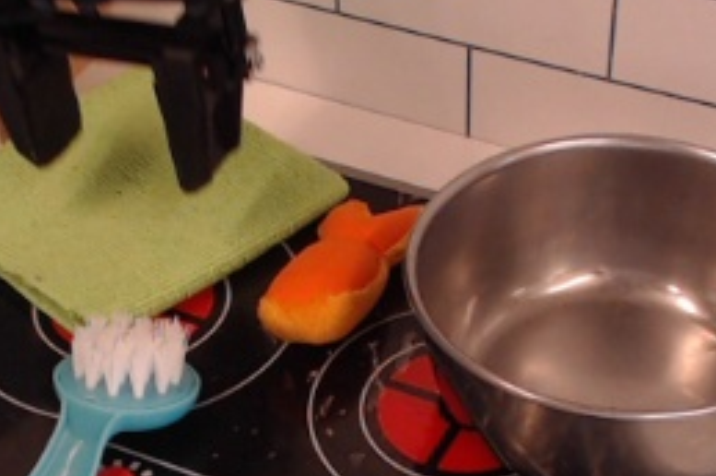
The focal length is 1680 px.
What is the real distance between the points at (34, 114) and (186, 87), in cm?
6.9
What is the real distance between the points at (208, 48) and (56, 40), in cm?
5.4
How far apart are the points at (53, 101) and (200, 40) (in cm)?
7.9
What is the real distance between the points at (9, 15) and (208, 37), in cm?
6.9
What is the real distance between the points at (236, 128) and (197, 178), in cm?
2.2
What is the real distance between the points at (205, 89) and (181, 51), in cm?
1.3
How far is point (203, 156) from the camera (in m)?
0.494
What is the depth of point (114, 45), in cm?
49.0
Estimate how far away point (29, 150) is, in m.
0.523
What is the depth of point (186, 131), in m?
0.489
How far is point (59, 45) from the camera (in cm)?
49.9
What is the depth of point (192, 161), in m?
0.497
